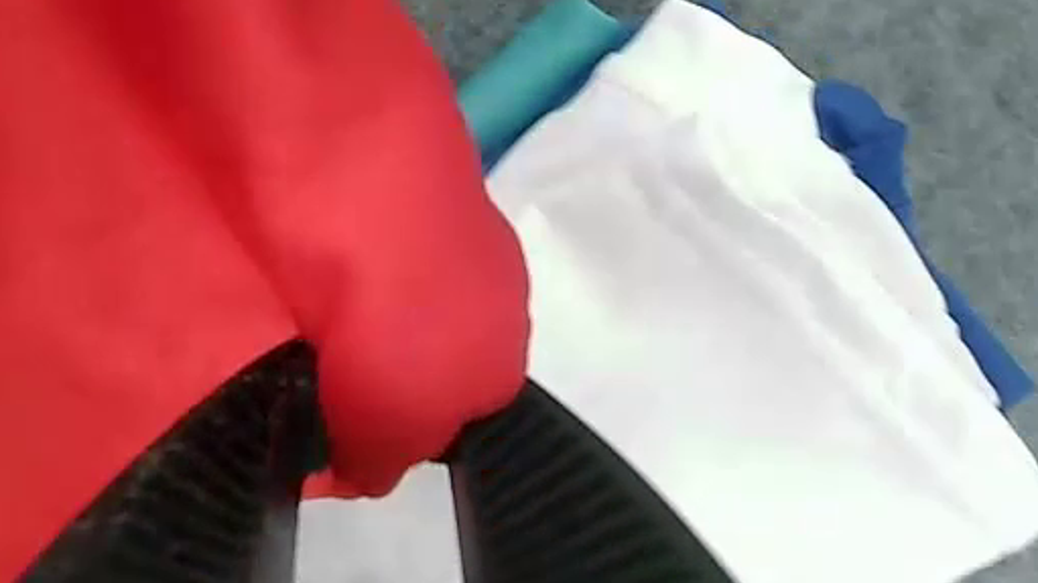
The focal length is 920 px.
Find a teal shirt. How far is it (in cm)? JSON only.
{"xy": [537, 63], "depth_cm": 23.0}
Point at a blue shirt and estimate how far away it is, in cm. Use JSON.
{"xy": [866, 131], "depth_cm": 23.6}
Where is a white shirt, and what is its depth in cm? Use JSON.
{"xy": [756, 366], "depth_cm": 23.0}
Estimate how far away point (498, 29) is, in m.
0.244
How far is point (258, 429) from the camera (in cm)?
10.6
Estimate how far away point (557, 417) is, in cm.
10.9
